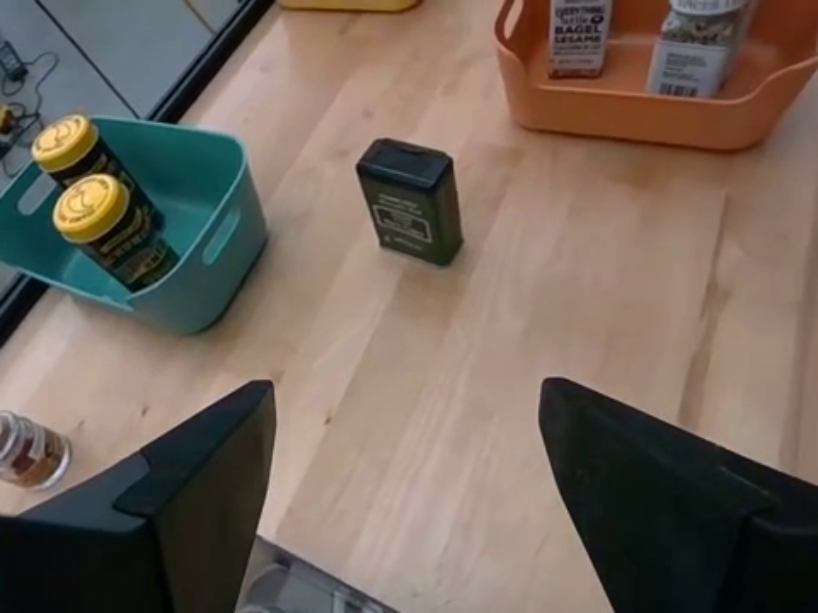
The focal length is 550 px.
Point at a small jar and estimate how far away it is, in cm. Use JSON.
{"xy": [12, 448], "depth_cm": 34.9}
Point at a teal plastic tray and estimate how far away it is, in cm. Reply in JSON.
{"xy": [186, 164], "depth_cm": 45.0}
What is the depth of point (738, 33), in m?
0.338
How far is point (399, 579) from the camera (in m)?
0.296
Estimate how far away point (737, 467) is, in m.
0.067
